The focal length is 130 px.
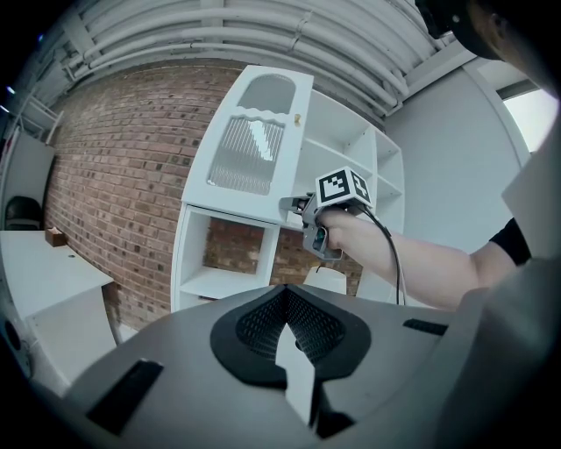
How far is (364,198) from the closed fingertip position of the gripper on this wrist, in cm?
18.1

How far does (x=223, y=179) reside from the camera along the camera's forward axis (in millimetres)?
352

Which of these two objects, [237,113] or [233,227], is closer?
[237,113]

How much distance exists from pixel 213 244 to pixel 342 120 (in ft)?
3.146

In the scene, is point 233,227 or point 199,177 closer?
point 199,177

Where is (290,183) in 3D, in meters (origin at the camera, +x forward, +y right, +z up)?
(0.394, 0.027, 0.120)

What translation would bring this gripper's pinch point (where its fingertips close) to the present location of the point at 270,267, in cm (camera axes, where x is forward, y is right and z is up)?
(28.5, -4.3, -8.3)

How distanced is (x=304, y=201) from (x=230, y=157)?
0.266 meters

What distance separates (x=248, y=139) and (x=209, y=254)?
55.6 centimetres

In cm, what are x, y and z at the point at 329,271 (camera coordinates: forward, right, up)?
(53.8, 20.6, -21.2)

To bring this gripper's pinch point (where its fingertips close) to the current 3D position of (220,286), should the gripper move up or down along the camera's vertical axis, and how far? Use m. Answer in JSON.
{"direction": "down", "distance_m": 0.169}

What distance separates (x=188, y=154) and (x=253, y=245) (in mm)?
622

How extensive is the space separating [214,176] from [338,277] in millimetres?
550

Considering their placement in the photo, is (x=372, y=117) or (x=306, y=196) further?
(x=372, y=117)

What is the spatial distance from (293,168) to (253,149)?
137 millimetres

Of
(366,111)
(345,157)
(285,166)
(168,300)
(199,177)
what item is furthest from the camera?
(366,111)

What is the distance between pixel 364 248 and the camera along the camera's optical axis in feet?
0.604

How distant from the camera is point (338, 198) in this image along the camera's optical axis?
200mm

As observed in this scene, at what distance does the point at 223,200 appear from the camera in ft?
1.147

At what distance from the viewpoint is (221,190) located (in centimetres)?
34.7

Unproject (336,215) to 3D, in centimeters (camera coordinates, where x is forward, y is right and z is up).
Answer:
(22.2, 9.6, 1.3)

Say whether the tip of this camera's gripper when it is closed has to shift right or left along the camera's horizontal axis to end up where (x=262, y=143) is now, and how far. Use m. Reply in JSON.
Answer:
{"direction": "left", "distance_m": 0.069}

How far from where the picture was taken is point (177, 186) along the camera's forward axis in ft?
1.887

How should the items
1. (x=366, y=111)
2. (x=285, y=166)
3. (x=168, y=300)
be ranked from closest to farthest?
(x=285, y=166) → (x=168, y=300) → (x=366, y=111)

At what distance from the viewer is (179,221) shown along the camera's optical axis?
0.328m

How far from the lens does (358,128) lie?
0.599m

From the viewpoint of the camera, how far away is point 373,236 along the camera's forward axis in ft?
0.579
